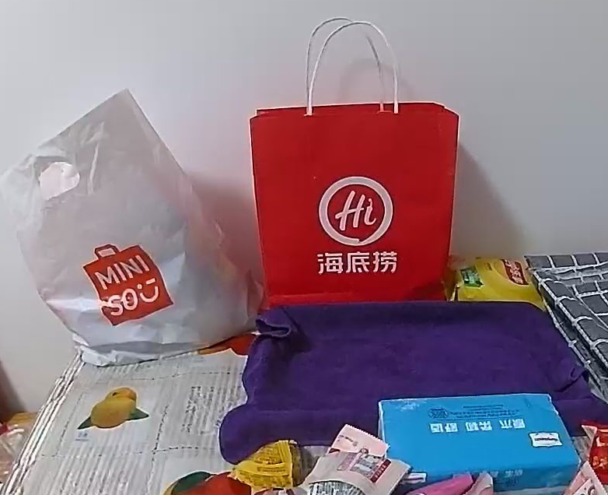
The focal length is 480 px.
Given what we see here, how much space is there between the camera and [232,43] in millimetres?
601

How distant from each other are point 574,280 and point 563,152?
20.0cm

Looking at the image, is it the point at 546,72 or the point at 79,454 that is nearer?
the point at 79,454

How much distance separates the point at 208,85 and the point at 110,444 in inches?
17.93

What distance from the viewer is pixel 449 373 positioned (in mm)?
492

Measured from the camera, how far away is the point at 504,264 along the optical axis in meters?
0.645

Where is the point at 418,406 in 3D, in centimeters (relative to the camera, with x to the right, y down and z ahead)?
(9.3, 12.9, 36.7)

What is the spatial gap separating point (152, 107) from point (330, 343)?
1.331 ft

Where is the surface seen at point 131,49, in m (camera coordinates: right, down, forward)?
(-0.245, -0.286, 0.598)

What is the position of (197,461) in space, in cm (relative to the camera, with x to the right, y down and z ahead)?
(-10.5, 19.1, 40.6)

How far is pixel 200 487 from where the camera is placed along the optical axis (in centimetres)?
37.5

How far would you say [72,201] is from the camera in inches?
18.33

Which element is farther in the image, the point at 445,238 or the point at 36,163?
the point at 445,238

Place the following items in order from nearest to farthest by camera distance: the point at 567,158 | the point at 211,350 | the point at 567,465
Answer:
the point at 567,465
the point at 211,350
the point at 567,158

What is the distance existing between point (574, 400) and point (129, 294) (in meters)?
0.497

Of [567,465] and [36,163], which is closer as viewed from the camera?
[567,465]

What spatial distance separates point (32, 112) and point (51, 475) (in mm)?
506

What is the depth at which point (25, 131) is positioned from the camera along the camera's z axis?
0.629m

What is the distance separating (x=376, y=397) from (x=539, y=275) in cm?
28.4

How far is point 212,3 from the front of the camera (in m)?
0.581

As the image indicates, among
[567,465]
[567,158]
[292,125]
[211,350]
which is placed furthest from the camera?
[567,158]

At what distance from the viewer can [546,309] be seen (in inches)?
22.51

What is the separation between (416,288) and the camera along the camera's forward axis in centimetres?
58.3
